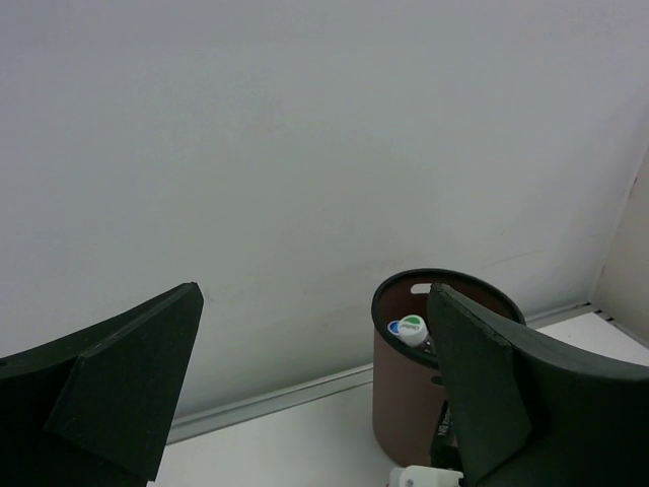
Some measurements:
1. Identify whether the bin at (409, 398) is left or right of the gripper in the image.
right
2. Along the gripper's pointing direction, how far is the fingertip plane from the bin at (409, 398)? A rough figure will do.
9 cm
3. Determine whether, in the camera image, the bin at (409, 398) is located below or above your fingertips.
below
